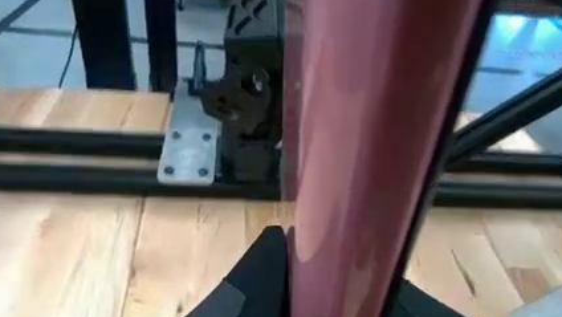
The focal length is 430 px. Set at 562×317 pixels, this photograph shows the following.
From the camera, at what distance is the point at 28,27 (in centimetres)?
220.4

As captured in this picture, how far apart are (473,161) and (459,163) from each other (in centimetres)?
2.0

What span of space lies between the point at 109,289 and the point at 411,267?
0.241m

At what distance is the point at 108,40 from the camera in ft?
2.084

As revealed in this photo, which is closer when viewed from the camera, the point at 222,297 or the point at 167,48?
the point at 222,297

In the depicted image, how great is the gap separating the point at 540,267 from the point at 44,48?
2252 millimetres

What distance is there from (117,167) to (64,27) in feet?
7.277

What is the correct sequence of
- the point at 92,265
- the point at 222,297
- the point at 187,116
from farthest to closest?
the point at 187,116 > the point at 92,265 > the point at 222,297

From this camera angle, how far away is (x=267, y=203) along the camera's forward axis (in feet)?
1.292

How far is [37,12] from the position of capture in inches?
92.92

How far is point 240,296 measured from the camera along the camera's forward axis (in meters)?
0.067

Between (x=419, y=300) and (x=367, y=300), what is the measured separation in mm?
17

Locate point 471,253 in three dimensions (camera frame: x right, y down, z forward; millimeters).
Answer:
(167, 84, 378)

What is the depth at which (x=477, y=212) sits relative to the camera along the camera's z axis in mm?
420

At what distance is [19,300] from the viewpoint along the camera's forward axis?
0.954 ft

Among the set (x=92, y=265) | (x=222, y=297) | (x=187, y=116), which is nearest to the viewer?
(x=222, y=297)

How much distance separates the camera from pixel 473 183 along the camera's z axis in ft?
1.412

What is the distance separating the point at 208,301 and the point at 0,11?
110.17 inches

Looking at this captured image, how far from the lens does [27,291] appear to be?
29.7cm

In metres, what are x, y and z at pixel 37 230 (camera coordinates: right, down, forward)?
(-0.199, 0.059, 0.340)

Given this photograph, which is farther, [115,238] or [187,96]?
[187,96]

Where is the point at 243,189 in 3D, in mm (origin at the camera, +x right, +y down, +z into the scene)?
(-34, 28, 387)
